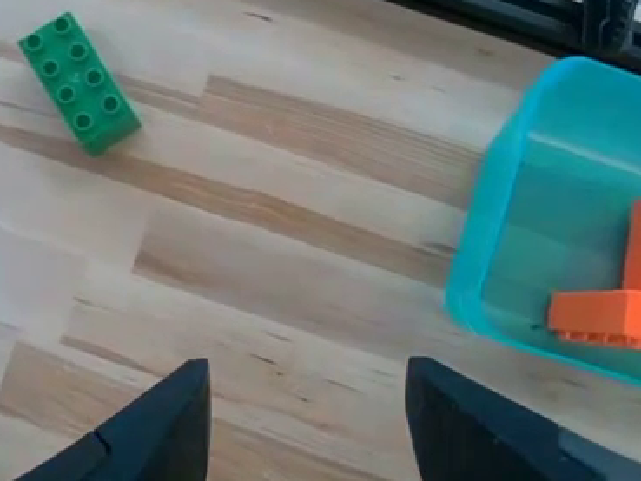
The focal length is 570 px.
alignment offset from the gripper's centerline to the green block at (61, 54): Left 11.2 cm, then up 6.5 cm
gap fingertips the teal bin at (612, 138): 27.4 cm
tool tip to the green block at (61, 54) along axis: 21.1 cm
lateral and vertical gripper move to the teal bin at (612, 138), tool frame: Right 17.4 cm, then up 2.4 cm
